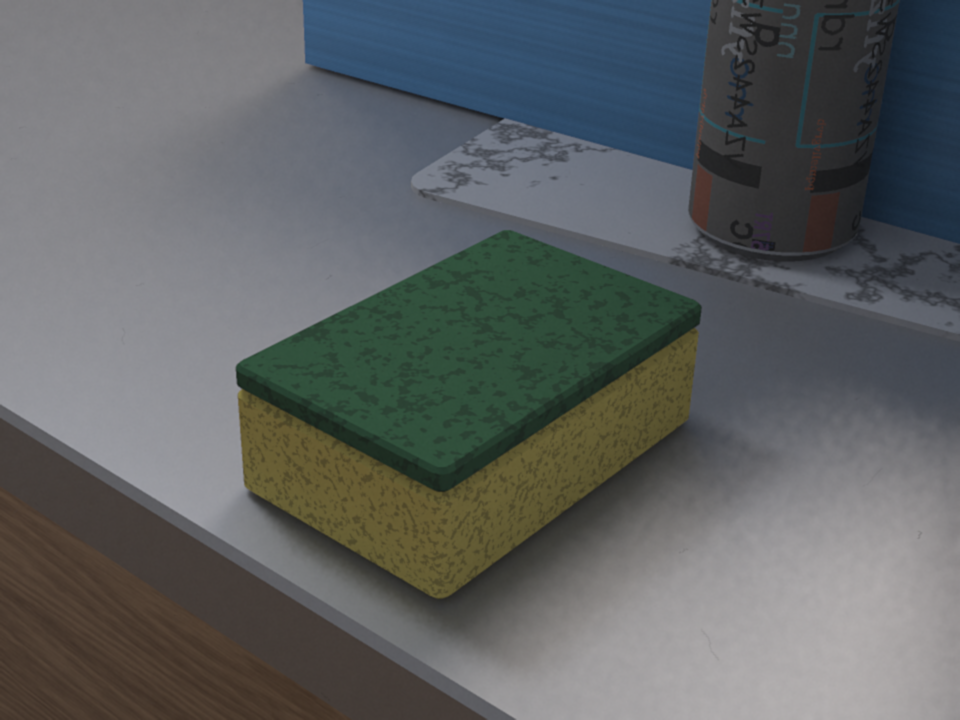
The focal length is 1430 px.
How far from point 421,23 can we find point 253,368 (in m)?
0.259

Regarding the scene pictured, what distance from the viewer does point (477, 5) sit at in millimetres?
514

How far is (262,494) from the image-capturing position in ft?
1.055

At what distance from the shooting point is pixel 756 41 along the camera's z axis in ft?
1.307

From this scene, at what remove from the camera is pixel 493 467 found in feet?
0.956

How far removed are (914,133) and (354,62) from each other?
224mm

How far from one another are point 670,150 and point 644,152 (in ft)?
0.034

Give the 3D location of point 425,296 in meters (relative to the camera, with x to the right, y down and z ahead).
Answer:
(-0.013, -0.015, 0.339)

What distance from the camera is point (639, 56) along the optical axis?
0.484 metres

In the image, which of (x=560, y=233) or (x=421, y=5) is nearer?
(x=560, y=233)

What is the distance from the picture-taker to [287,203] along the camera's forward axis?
464 mm

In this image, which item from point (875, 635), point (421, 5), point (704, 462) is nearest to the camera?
point (875, 635)

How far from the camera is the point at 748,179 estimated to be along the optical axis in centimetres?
41.8

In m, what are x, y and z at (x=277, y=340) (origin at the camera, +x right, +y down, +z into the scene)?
(-0.055, -0.005, 0.387)

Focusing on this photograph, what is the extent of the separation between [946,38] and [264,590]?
0.261 m

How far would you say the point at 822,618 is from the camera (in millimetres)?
294

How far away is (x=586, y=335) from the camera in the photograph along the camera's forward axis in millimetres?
325

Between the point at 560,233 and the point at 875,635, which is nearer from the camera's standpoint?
the point at 875,635

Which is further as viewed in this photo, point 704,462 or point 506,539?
point 704,462

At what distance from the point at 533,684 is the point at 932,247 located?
0.765ft

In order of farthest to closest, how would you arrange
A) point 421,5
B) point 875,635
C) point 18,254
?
point 421,5, point 18,254, point 875,635

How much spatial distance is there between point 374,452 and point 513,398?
0.108ft

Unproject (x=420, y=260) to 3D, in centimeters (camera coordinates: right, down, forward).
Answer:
(-1.8, -3.0, 43.1)
